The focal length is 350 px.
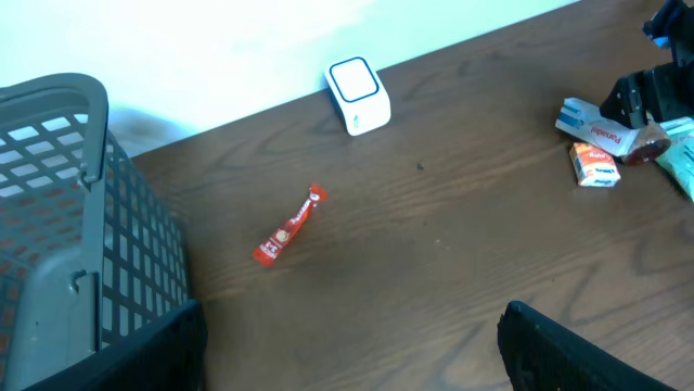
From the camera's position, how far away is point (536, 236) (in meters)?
0.525

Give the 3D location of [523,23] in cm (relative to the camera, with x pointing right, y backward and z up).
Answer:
(40.0, -80.5, 39.8)

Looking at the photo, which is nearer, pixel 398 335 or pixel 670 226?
pixel 398 335

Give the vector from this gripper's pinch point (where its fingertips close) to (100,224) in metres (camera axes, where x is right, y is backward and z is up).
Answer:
(-0.198, -0.182, 0.011)

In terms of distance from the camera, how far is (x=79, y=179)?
0.973ft

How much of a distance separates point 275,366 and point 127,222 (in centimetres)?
26.0

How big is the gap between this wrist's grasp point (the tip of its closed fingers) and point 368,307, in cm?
41.6

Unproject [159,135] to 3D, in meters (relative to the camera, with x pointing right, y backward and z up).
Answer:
(-0.369, -0.679, 0.118)

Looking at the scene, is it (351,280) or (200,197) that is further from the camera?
(200,197)

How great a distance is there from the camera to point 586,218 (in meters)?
0.533

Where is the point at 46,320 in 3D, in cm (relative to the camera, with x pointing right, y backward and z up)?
(-43.6, -50.0, -17.9)

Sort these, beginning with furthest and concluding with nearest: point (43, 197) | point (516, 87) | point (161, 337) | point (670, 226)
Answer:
point (516, 87) > point (670, 226) > point (43, 197) > point (161, 337)

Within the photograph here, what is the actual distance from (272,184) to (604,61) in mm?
714

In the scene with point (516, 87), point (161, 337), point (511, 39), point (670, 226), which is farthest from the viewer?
point (511, 39)

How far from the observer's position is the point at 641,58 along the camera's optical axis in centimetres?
71.1

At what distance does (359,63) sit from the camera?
646 mm

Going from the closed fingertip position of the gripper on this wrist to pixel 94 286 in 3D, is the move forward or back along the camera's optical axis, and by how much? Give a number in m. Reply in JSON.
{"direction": "forward", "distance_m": 0.154}

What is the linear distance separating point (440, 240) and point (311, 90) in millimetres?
412

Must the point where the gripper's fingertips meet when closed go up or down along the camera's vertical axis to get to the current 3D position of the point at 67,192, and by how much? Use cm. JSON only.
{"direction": "up", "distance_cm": 3.8}

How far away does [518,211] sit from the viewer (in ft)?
1.805

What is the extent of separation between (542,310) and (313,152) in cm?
44.0

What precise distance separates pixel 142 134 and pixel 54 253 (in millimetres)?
249

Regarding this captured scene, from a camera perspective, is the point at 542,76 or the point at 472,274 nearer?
the point at 472,274

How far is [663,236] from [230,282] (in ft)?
2.105

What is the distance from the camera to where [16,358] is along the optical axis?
470mm

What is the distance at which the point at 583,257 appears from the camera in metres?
0.502

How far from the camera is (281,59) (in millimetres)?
654
